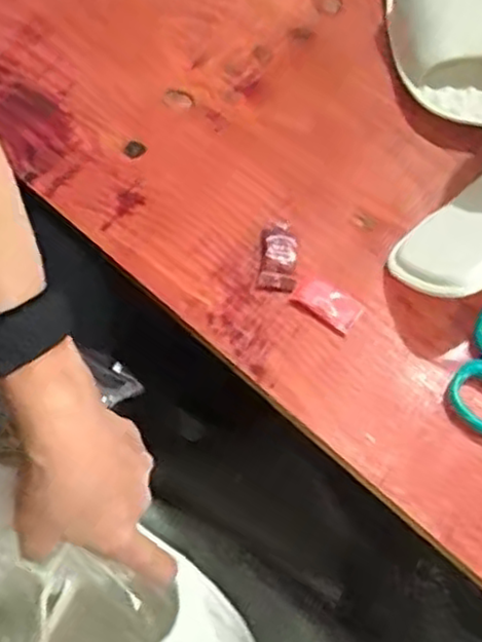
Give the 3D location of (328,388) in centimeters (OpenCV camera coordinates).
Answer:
(4.9, 3.8, 39.9)

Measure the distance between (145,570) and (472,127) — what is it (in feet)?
1.13

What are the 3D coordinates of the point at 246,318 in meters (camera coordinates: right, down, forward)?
(0.003, -0.002, 0.418)

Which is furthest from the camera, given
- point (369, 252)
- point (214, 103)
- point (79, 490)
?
point (214, 103)

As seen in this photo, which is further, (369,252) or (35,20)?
(35,20)

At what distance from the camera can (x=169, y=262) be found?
1.429ft

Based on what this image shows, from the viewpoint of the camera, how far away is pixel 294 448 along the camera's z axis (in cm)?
77.8

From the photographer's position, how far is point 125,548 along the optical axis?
1.300 feet

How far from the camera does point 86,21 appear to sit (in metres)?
0.53

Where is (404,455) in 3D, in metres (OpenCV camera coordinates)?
(0.087, 0.071, 0.381)

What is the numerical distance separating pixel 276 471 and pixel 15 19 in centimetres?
50.5

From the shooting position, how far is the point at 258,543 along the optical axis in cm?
58.1

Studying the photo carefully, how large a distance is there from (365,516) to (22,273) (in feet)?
1.79

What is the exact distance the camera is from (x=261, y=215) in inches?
17.75

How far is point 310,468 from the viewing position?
774 millimetres

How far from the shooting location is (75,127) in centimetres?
48.3

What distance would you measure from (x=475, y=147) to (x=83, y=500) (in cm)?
33.2

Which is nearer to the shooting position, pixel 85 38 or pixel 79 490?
pixel 79 490

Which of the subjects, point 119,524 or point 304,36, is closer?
point 119,524

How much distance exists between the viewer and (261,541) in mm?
586

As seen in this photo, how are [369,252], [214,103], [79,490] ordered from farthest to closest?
[214,103], [369,252], [79,490]

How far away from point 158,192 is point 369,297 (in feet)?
0.50

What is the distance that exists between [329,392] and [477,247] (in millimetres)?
118
